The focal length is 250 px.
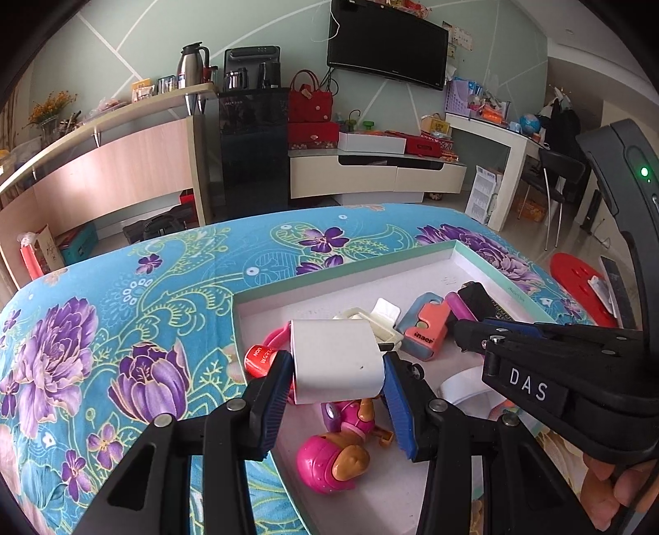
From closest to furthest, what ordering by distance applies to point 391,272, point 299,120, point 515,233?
point 391,272, point 299,120, point 515,233

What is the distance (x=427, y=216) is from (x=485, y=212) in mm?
1454

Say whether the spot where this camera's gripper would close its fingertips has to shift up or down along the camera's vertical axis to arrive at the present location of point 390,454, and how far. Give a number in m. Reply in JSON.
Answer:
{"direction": "down", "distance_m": 0.077}

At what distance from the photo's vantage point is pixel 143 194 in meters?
1.02

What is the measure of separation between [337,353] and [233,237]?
0.28 meters

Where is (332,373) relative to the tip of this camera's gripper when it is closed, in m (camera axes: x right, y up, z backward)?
(0.000, -0.001, 0.024)

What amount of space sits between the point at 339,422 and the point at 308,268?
0.621ft

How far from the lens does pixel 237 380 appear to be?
0.18 m

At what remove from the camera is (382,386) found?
0.371 feet

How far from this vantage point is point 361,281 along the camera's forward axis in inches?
10.88

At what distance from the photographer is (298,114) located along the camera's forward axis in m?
1.15

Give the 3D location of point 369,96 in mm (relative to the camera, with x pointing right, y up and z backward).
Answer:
(236, 1312, -1327)

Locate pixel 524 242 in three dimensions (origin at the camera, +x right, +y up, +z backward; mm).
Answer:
(1433, 359, -1484)

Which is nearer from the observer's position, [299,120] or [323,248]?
[323,248]

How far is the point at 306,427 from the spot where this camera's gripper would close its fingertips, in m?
0.07

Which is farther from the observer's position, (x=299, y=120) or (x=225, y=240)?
(x=299, y=120)

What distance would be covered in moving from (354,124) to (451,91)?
94.3 centimetres

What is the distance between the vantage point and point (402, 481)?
128 millimetres

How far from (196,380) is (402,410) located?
0.17 meters

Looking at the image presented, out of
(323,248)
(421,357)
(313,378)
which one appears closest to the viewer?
(313,378)

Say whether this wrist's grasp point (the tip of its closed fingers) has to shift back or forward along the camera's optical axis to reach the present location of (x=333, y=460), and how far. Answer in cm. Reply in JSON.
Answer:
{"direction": "back", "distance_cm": 2.0}

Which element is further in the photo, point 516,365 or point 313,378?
point 313,378

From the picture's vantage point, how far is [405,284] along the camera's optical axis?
0.28 meters

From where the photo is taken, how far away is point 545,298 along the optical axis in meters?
0.27

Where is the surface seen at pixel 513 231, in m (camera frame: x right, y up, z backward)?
(1.421, 0.467, -1.598)

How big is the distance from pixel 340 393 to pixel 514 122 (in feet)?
6.59

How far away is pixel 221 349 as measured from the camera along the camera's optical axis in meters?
0.21
